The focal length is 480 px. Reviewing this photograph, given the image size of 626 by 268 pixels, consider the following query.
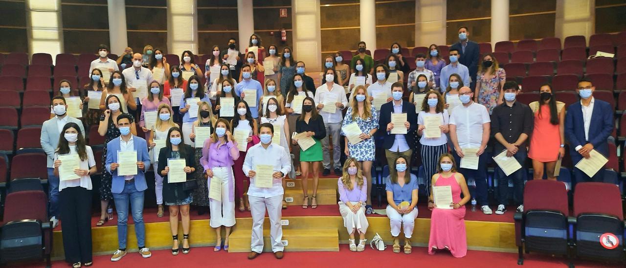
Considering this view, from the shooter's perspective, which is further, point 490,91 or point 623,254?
point 490,91

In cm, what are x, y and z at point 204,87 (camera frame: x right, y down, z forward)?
(-209, -90, 920)

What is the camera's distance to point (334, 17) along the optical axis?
15383 mm

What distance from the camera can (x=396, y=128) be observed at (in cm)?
658

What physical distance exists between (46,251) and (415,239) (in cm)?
465

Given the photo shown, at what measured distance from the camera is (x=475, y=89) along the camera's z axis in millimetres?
8250

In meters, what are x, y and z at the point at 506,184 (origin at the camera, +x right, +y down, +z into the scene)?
(2.64, 0.69, 6.48)

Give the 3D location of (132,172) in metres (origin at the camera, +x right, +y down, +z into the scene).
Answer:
(-2.26, 0.48, 5.94)

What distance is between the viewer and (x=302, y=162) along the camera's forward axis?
22.9 feet

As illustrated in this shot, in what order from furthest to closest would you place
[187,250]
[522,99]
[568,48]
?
[568,48], [522,99], [187,250]

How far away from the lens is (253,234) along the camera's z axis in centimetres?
615

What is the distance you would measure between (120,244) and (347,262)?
2.98 metres

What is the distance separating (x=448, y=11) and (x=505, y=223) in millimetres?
10093

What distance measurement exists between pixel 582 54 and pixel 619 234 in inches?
246

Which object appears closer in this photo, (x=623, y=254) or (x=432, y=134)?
(x=623, y=254)

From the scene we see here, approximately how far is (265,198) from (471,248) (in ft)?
9.01

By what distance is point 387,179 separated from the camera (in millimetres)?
6426

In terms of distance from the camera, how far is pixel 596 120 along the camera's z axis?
6020 millimetres

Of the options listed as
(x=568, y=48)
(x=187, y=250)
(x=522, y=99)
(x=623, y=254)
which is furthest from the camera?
(x=568, y=48)

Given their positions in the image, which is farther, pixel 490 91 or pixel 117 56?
pixel 117 56

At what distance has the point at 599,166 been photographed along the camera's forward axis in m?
5.90

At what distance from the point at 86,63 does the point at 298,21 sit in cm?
668

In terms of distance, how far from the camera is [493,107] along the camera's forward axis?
7.16 m
